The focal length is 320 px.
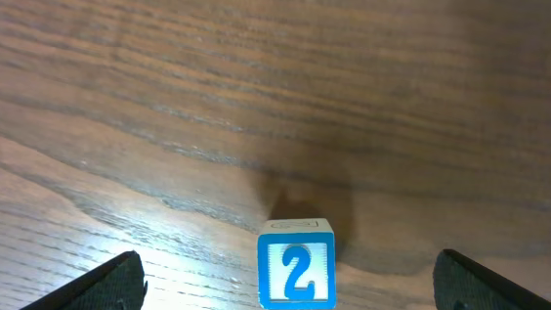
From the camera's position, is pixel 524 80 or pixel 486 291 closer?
pixel 486 291

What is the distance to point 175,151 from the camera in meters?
0.16

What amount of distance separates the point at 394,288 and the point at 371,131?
0.07 metres

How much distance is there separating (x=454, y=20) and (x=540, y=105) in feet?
0.19

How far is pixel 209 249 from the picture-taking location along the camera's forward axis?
0.504 ft

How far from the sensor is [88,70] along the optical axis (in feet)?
0.53

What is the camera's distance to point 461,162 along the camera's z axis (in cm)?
14.7

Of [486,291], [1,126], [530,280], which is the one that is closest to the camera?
[486,291]

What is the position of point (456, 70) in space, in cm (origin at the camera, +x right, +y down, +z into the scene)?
(8.7, -4.0, 14.9)

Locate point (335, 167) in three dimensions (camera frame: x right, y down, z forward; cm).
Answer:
(2.9, 0.6, 15.1)

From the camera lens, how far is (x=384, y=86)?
151 millimetres

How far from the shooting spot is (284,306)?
12.0 centimetres

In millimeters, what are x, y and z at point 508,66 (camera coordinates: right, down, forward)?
(111, -42, 147)

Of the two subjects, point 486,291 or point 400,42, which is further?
point 400,42

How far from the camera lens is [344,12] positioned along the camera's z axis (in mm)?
154

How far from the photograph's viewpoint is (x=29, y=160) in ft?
0.53

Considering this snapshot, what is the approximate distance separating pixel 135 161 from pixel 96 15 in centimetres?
7.7

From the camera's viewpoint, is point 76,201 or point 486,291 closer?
point 486,291

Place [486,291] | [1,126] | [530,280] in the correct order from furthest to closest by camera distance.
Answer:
[1,126] > [530,280] > [486,291]

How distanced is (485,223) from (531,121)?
53 millimetres

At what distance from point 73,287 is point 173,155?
0.294 feet

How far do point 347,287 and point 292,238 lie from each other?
0.165ft

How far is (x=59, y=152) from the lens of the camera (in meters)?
0.16
